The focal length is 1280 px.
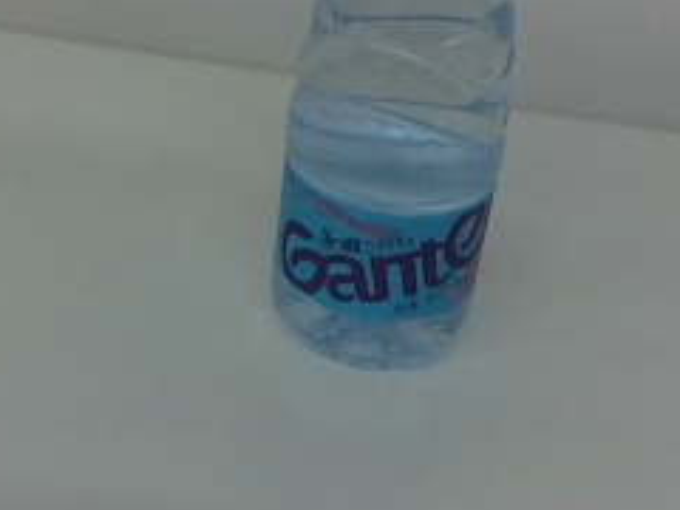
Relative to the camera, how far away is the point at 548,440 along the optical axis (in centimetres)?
38.2

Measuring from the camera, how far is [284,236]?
0.38 meters

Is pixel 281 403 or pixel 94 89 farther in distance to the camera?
pixel 94 89

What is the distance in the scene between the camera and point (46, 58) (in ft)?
1.85

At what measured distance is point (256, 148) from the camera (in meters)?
0.52

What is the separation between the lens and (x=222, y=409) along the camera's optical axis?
37.3cm

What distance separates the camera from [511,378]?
1.332ft

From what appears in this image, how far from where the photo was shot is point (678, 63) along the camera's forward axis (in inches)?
24.31

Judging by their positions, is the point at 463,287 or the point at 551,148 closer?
the point at 463,287

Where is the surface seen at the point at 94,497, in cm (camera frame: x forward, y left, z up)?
(33.4, 6.5, -6.4)

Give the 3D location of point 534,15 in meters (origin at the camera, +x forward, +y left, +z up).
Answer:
(0.609, -0.090, 0.111)

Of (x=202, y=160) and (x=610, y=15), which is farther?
(x=610, y=15)

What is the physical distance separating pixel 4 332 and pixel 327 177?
115mm

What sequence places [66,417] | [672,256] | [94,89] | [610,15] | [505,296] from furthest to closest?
1. [610,15]
2. [94,89]
3. [672,256]
4. [505,296]
5. [66,417]

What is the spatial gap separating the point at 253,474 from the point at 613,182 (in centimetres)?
24.8

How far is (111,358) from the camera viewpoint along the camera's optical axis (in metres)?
0.39

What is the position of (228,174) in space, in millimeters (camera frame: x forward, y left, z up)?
(494, 43, 31)

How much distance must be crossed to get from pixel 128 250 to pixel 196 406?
8.5 centimetres

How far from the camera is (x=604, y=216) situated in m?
0.51

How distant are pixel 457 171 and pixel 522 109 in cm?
28.9

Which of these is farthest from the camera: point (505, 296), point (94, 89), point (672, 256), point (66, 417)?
point (94, 89)

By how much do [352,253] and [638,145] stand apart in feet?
0.82

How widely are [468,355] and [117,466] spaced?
0.409ft
